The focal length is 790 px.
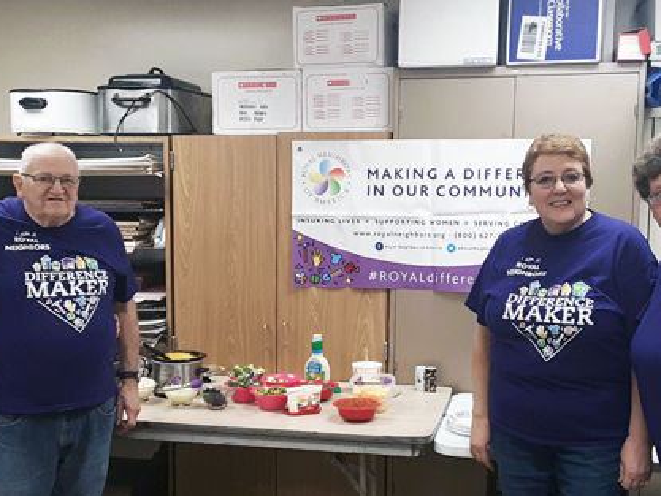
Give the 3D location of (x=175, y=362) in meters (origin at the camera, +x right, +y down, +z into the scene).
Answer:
(-0.64, 0.47, 3.24)

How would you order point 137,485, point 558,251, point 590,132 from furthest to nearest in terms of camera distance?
point 137,485, point 590,132, point 558,251

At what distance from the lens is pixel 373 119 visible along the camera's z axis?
10.9 ft

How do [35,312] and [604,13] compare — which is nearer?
[35,312]

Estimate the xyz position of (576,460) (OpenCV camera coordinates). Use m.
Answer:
(0.66, 0.57, 2.14)

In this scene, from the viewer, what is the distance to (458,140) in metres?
3.23

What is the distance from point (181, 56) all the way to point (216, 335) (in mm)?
1542

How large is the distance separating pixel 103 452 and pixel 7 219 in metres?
0.81

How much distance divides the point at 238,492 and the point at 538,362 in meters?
1.91

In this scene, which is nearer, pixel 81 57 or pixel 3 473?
pixel 3 473

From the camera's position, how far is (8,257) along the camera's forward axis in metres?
2.37

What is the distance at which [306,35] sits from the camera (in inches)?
132

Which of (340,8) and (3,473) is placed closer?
(3,473)

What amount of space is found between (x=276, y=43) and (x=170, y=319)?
1.50 metres

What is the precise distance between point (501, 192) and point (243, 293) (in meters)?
1.19

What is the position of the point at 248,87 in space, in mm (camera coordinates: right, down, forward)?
(-359, -696, 3452)

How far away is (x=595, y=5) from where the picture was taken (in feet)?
9.97

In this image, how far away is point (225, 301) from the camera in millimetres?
3512

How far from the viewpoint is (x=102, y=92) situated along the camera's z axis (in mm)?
3619

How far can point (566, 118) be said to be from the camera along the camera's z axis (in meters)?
3.15

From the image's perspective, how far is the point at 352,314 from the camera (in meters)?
3.41

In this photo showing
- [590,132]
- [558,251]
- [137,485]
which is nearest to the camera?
[558,251]

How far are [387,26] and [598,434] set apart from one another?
1930 mm
